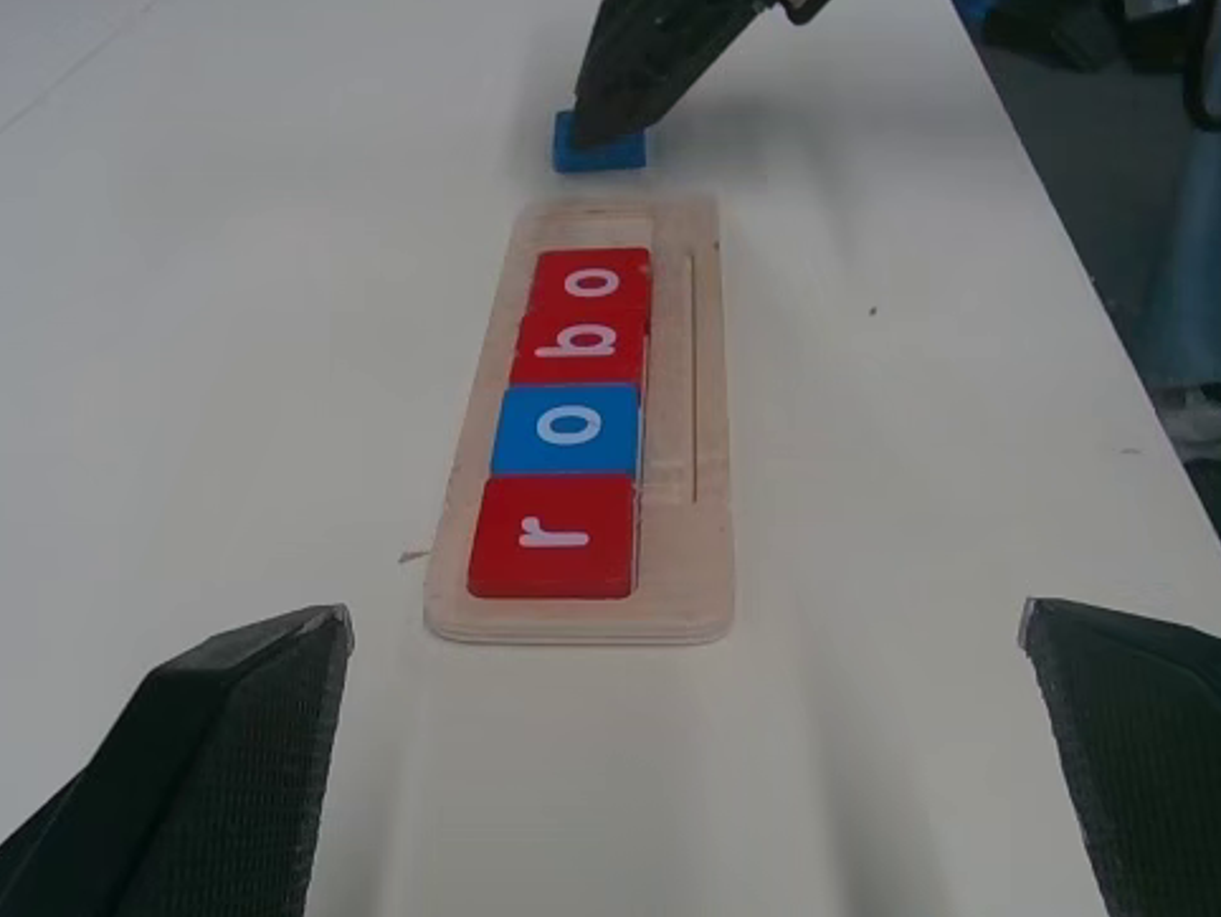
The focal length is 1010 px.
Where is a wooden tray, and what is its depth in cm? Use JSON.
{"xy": [682, 604], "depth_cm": 18.9}
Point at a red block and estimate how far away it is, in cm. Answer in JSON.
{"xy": [558, 538], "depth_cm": 19.6}
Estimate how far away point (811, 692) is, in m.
0.177
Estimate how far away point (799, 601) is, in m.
0.192
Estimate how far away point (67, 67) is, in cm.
43.5
